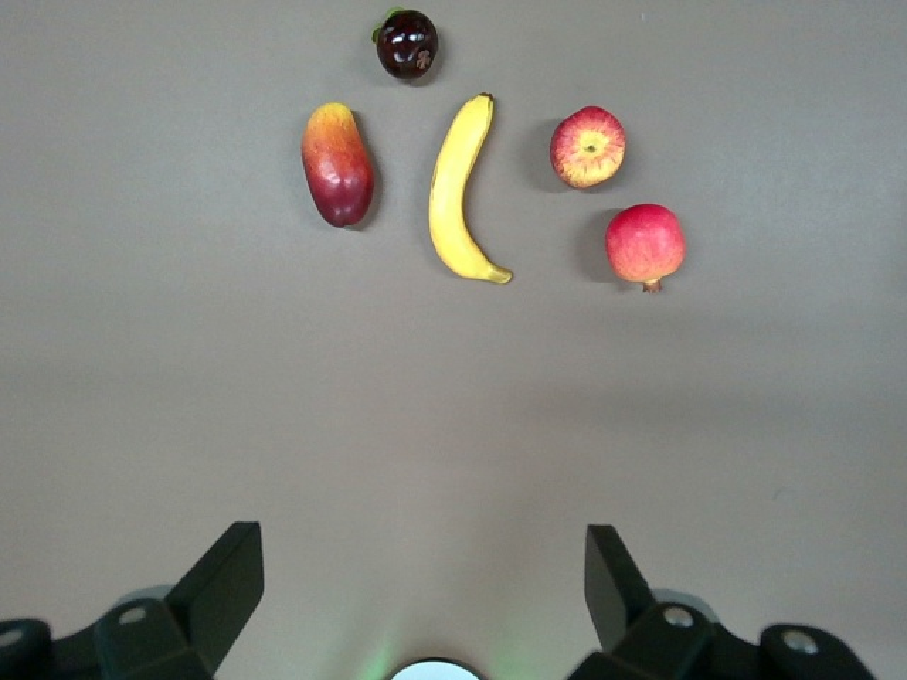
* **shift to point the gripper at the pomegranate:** right 7.3 inches / up 5.3 inches
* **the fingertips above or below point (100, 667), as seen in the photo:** above
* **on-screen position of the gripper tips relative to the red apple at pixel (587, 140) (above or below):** below
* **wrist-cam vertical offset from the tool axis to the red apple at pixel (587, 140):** up 8.7 inches
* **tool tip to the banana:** 17.0 inches
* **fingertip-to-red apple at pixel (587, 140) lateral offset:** right 5.1 inches
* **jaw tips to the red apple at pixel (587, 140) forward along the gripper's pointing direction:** 14.4 inches
